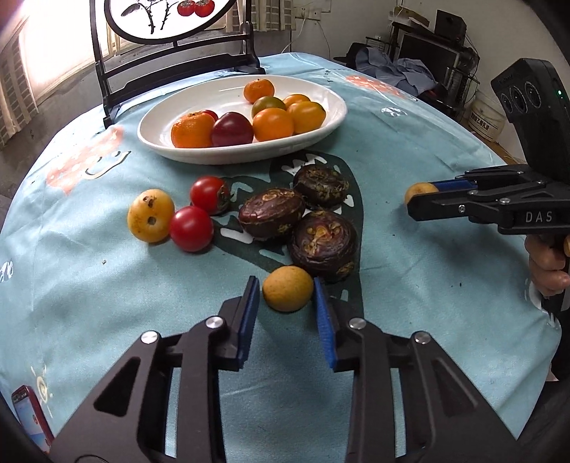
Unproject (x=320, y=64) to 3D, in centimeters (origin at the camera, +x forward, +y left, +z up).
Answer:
(47.5, -9.6, 43.9)

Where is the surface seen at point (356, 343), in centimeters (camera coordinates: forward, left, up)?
(7.0, -2.6, -4.4)

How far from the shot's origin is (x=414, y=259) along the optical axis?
141 mm

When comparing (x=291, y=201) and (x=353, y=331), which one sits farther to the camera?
(x=291, y=201)

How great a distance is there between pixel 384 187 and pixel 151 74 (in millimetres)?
494

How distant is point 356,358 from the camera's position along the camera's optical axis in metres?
0.063

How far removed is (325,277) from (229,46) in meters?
1.178

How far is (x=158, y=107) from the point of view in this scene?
23.5 cm

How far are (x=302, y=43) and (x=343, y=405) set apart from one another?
4.657 ft

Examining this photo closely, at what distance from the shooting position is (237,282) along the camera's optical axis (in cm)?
12.9

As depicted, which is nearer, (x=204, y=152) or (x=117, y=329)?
(x=117, y=329)

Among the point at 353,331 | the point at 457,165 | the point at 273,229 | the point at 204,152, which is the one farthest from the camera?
the point at 457,165

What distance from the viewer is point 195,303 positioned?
11.8 centimetres

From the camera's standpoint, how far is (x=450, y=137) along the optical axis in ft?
0.862

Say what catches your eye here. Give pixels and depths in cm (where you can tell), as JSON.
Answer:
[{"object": "spotted yellow fruit", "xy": [150, 216], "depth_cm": 12.8}, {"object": "round painted panel", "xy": [169, 17]}, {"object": "small yellow fruit", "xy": [288, 289], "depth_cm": 10.8}, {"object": "red phone", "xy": [32, 417]}, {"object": "blue patterned cloth", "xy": [410, 171], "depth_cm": 20.4}, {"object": "white oval plate", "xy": [157, 135], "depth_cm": 21.1}]

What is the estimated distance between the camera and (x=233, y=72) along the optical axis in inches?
18.52

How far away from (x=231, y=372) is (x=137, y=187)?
0.591 ft

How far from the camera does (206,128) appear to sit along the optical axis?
0.590 ft
